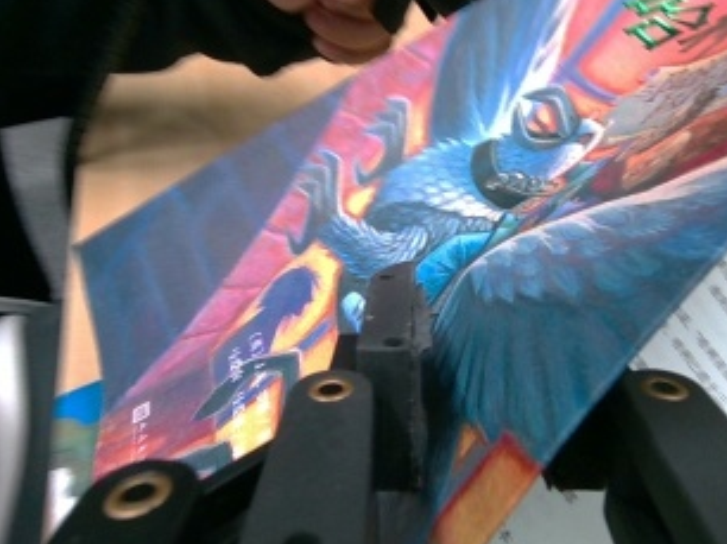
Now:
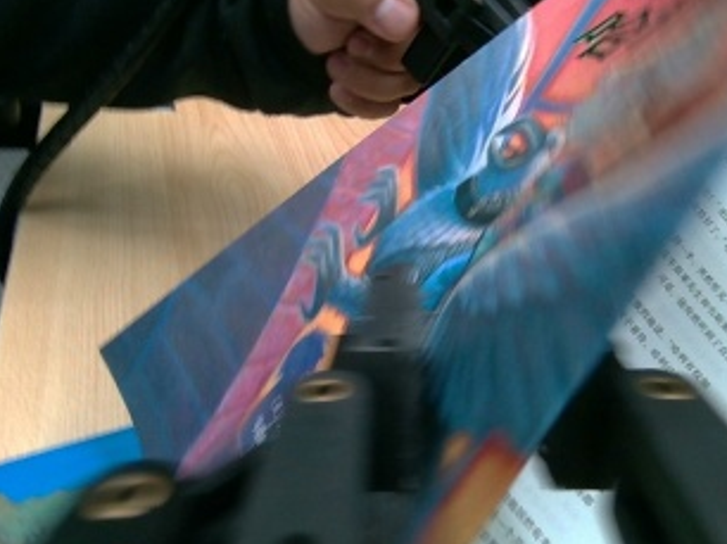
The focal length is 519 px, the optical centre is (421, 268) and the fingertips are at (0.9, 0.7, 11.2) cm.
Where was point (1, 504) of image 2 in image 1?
[73, 428]
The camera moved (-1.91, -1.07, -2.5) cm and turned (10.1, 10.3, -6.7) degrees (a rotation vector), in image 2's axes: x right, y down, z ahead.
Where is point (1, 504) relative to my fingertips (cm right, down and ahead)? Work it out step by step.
In image 1: (73, 428)
Lens distortion: small
Without the rotation = (73, 428) rotated by (-10.1, -10.3, 6.7) degrees = (-146, 513)
Shift in x = -146 − 1 = -147 px
Pixels from centre = -146 − 421 = -567 px
Depth = (focal length × move right − pixels from centre × move ahead) ÷ shift = (519 × (-1.91) − (-567) × (-2.5)) ÷ (-147) = (-991.29 − 1417.5) ÷ (-147) = -2408.79 ÷ (-147) = 16.4 cm
Right of the camera ≈ -13.4 cm
Down from the camera ≈ 7.6 cm
Offset = (right, down, depth) − fingertips = (-13.4, 7.6, 16.4) − (0.9, 0.7, 11.2) = (-14.3, 6.9, 5.2) cm
Would closing now pinch that exact spot? no
